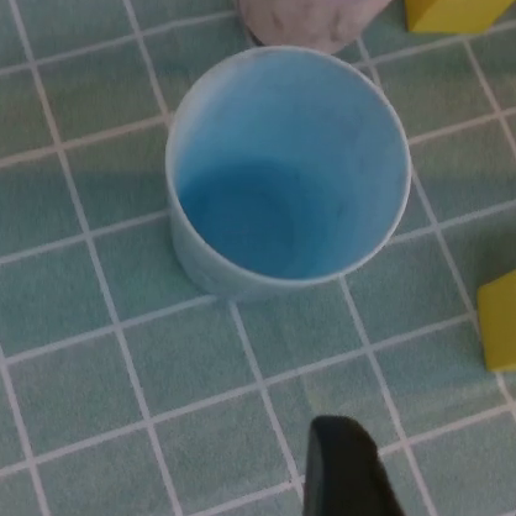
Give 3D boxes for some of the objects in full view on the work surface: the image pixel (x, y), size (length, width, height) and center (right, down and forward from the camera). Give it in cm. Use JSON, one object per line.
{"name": "light blue cup", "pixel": [288, 167], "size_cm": [7.4, 7.3, 8.4], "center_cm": [0.2, -2.1, 27.9]}

